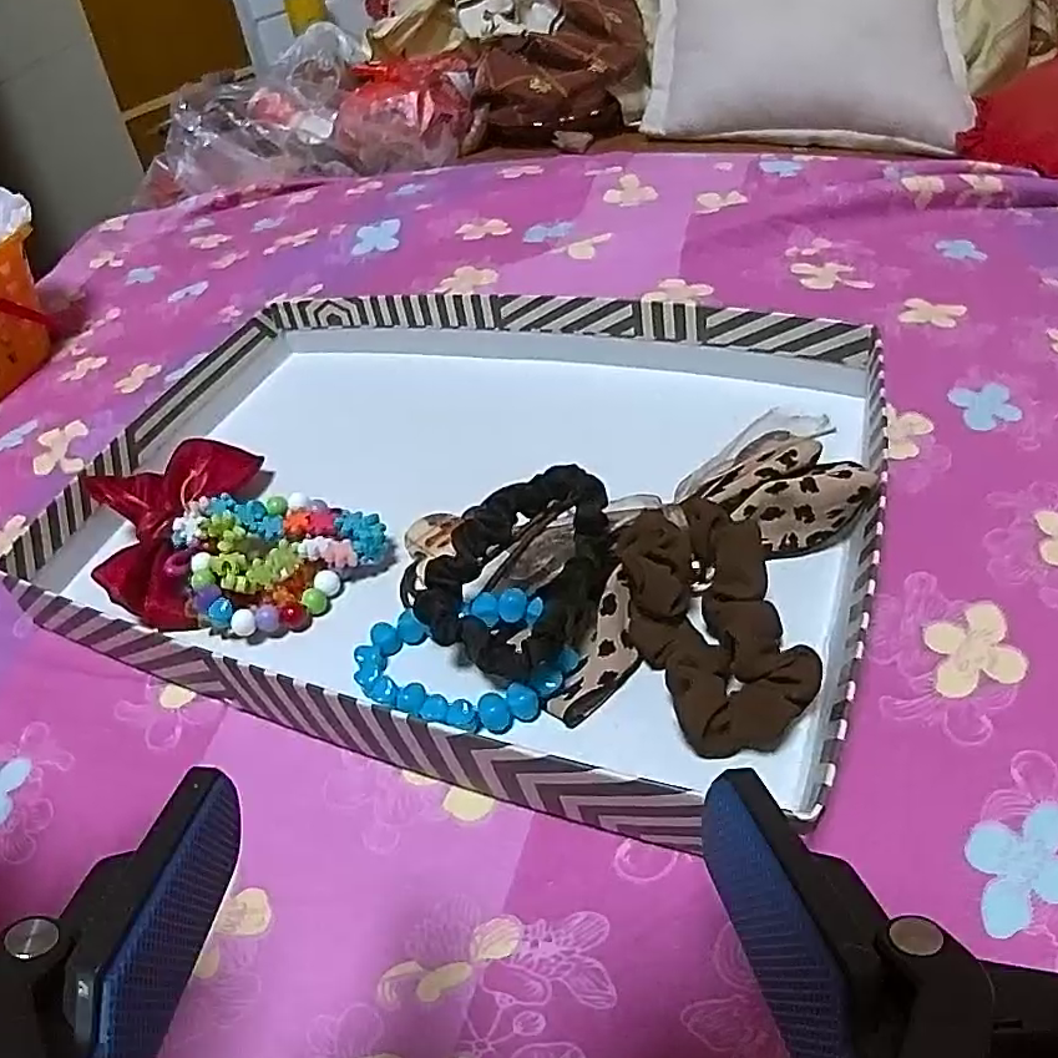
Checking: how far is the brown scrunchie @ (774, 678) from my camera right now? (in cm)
19.5cm
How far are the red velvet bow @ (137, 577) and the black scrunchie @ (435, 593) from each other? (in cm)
13.0cm
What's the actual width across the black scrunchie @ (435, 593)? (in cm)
7.0cm
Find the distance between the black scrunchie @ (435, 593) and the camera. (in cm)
24.2cm
